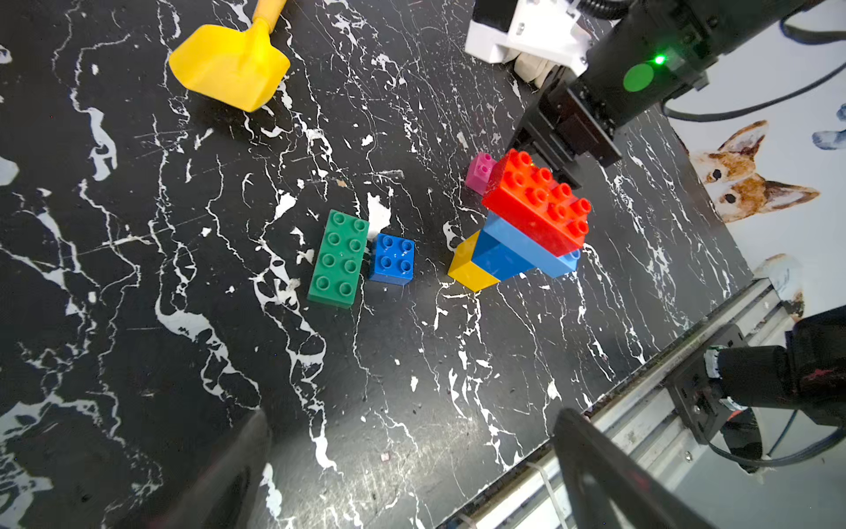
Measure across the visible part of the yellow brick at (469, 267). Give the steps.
Actual size ≈ 4.2 cm
Opposite edges: (459, 244), (479, 290)
Size in pixels = √((479 - 459)² + (290 - 244)²) = 50 px
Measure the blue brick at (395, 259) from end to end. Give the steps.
Actual size ≈ 3.3 cm
Opposite edges: (371, 257), (413, 261)
Size in pixels = √((413 - 371)² + (261 - 257)²) = 42 px
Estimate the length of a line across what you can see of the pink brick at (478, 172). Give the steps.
Actual size ≈ 3.7 cm
Opposite edges: (473, 189), (486, 153)
Size in pixels = √((486 - 473)² + (189 - 153)²) = 38 px
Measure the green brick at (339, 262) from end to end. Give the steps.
Actual size ≈ 6.5 cm
Opposite edges: (329, 304), (351, 216)
Size in pixels = √((351 - 329)² + (304 - 216)²) = 91 px
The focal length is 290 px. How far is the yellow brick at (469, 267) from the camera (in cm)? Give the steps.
Distance from the camera = focal length × actual size / size in pixels = 290 × 4.2 / 50 = 24.4 cm
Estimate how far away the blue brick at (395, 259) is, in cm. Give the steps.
Distance from the camera = focal length × actual size / size in pixels = 290 × 3.3 / 42 = 22.8 cm
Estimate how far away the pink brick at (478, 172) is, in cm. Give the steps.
Distance from the camera = focal length × actual size / size in pixels = 290 × 3.7 / 38 = 28.2 cm
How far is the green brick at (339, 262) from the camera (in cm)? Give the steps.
Distance from the camera = focal length × actual size / size in pixels = 290 × 6.5 / 91 = 20.7 cm
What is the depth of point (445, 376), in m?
0.239
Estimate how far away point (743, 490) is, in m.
0.334
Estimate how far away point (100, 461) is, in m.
0.152
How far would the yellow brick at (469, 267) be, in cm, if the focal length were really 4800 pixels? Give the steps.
Distance from the camera = focal length × actual size / size in pixels = 4800 × 4.2 / 50 = 403.2 cm
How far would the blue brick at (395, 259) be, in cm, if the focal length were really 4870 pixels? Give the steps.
Distance from the camera = focal length × actual size / size in pixels = 4870 × 3.3 / 42 = 382.6 cm
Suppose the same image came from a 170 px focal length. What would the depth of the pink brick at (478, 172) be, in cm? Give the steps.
Distance from the camera = focal length × actual size / size in pixels = 170 × 3.7 / 38 = 16.6 cm
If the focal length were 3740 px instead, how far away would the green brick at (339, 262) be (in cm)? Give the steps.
Distance from the camera = focal length × actual size / size in pixels = 3740 × 6.5 / 91 = 267.1 cm
